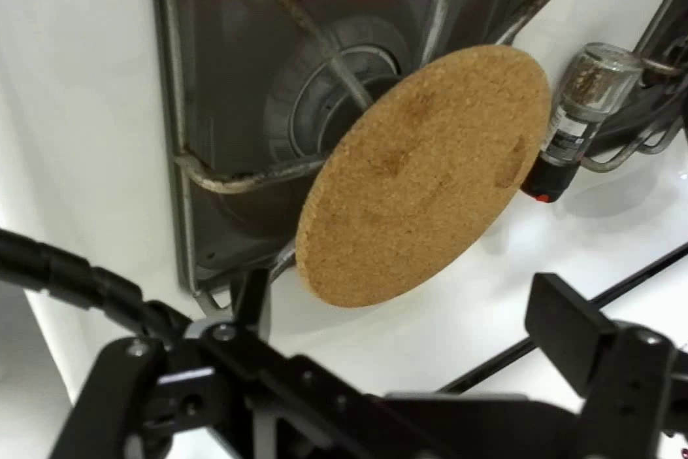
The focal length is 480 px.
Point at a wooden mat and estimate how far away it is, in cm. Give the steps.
Pixel: (426, 184)
Opposite edges: (312, 292), (531, 57)
Apparent size = √((531 − 312)² + (292 − 57)²) = 321 px
True size ≈ 17.0 cm
Depth = focal length × true size ÷ apparent size = 480 × 17.0 ÷ 321 = 25.4 cm
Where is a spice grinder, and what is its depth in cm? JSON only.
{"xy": [583, 114], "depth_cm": 34.9}
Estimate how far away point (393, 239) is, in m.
0.29
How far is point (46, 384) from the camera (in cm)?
54.7
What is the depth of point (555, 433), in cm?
8.6
